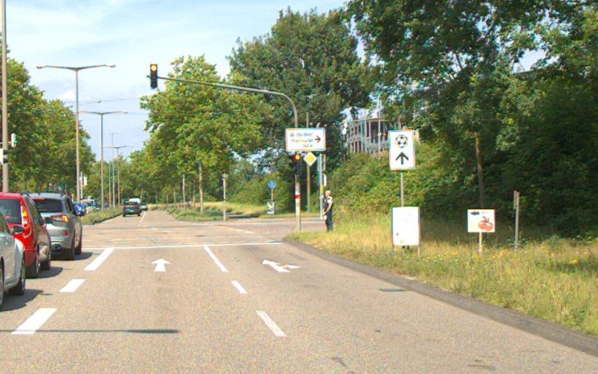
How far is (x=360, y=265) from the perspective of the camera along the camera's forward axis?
2547cm

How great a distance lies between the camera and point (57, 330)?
42.2ft

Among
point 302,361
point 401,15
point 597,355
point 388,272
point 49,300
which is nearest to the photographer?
point 302,361

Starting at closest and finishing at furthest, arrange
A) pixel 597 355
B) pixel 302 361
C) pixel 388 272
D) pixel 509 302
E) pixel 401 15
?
pixel 302 361 → pixel 597 355 → pixel 509 302 → pixel 388 272 → pixel 401 15

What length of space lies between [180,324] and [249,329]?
3.19 ft

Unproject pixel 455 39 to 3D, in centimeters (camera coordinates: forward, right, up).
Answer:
(2742, 374, 336)

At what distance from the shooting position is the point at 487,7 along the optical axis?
26.6 meters

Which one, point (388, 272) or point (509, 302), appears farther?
point (388, 272)

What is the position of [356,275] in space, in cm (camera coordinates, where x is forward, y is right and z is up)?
(2328, 117, -176)

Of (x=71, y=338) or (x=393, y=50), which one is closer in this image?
(x=71, y=338)

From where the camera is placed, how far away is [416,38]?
2952cm

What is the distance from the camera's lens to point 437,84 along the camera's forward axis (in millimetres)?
30060

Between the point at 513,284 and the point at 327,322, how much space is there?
10.1ft

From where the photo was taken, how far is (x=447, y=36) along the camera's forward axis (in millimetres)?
27398

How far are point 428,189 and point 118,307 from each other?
23.9 meters

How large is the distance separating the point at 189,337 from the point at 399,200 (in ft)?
94.2

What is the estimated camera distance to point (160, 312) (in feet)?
50.2

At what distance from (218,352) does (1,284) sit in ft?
16.3

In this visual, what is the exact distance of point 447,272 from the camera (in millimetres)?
19953

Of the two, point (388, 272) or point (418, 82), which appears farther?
point (418, 82)

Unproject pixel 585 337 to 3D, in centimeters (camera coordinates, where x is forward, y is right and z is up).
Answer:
(1217, 302, -153)

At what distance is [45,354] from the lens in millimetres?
10849

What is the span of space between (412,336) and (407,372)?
101 inches
